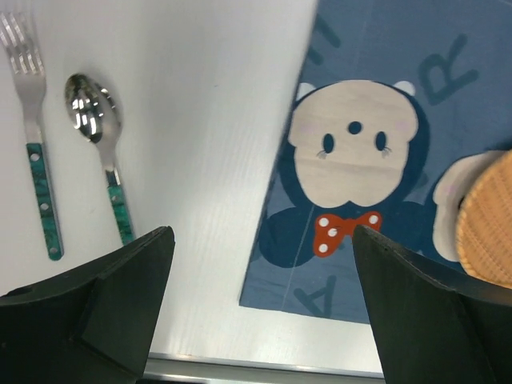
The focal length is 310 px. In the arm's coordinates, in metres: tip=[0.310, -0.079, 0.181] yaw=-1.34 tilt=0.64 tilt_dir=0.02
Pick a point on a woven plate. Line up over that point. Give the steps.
Woven plate: pixel (484, 220)
Going straight down, the gripper lands at: (237, 172)
Gap right in the picture ≈ 0.273 m
Gap up in the picture ≈ -0.060 m
Picture right, in the arm's axes = (cos(yaw), sin(yaw)) = (cos(-1.34), sin(-1.34)) = (0.229, -0.973)
Picture up, in the arm's axes = (-sin(yaw), cos(yaw)) = (0.973, 0.229)
Move = gap right * picture right + gap up * picture up = 0.273 * (0.229, -0.973) + (-0.060) * (0.973, 0.229) = (0.004, -0.279) m
New position = tip + move = (0.310, -0.079) + (0.004, -0.279) = (0.314, -0.358) m
Distance to move = sqrt(0.004^2 + (-0.279)^2) = 0.279 m
Lined up already (within 0.02 m)? 0.279 >= 0.02, so no
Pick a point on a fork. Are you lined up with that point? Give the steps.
Fork: pixel (29, 76)
Going straight down, the gripper lands at: (237, 172)
Gap right in the picture ≈ -0.174 m
Gap up in the picture ≈ 0.088 m
Picture right, in the arm's axes = (cos(yaw), sin(yaw)) = (cos(-1.34), sin(-1.34)) = (0.229, -0.973)
Picture up, in the arm's axes = (-sin(yaw), cos(yaw)) = (0.973, 0.229)
Move = gap right * picture right + gap up * picture up = -0.174 * (0.229, -0.973) + 0.088 * (0.973, 0.229) = (0.046, 0.189) m
New position = tip + move = (0.310, -0.079) + (0.046, 0.189) = (0.356, 0.110) m
Distance to move = sqrt(0.046^2 + 0.189^2) = 0.195 m
Lined up (within 0.02 m)? 0.195 >= 0.02, so no
